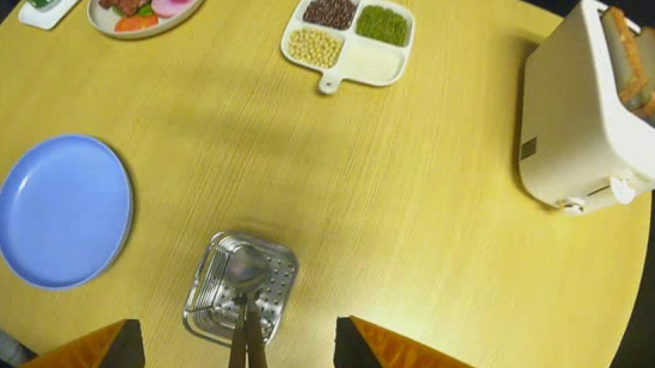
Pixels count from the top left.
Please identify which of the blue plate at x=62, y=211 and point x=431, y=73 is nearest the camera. The blue plate at x=62, y=211
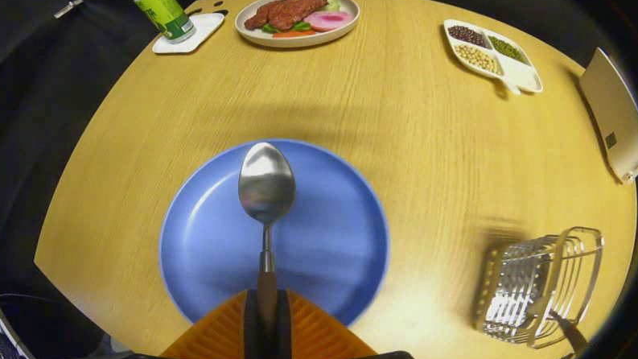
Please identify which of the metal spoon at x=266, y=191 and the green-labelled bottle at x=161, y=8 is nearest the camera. The metal spoon
